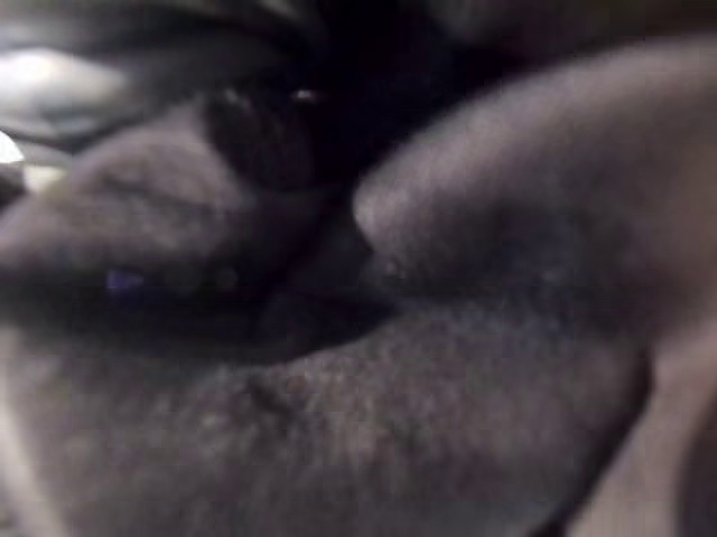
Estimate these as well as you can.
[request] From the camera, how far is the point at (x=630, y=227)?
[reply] The point at (x=630, y=227) is at a depth of 6.1 centimetres.
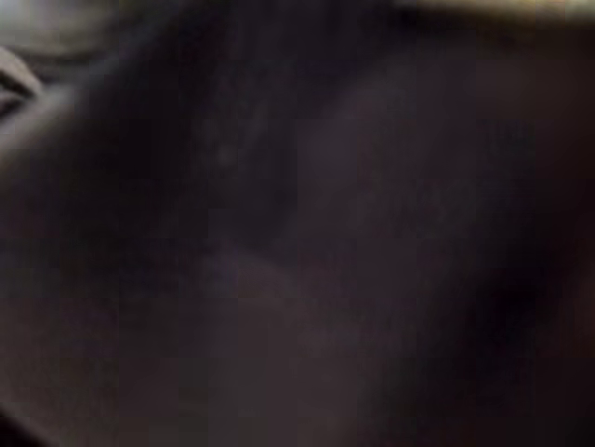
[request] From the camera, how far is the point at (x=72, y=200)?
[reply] The point at (x=72, y=200) is at a depth of 7.6 centimetres.
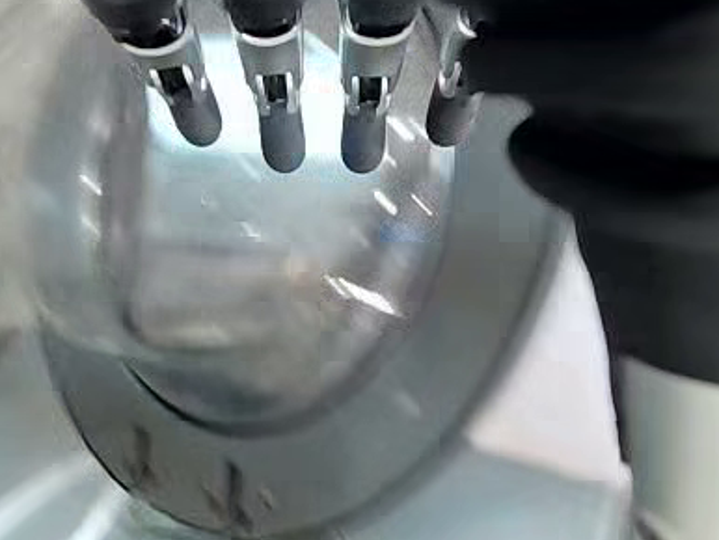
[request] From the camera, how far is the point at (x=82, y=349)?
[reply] The point at (x=82, y=349) is at a depth of 42.6 centimetres.
